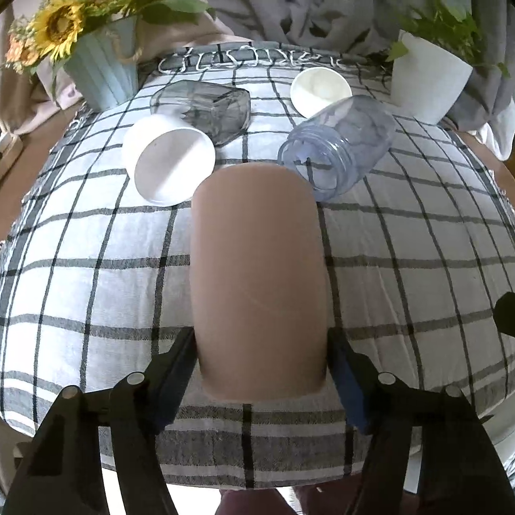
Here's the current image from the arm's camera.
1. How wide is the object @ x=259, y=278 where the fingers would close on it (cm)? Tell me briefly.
Just about 6.2 centimeters.
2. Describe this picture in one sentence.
A two-fingered gripper holds a tan, rounded object above a checkered cloth, with white and clear containers lying behind it and potted plants at the back.
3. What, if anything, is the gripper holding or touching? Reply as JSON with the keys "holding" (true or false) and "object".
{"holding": true, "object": "tan, rounded cylindrical object"}
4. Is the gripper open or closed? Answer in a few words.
Partly open, closed around an object
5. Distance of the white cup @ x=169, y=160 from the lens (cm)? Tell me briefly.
It's 16.5 centimeters away.
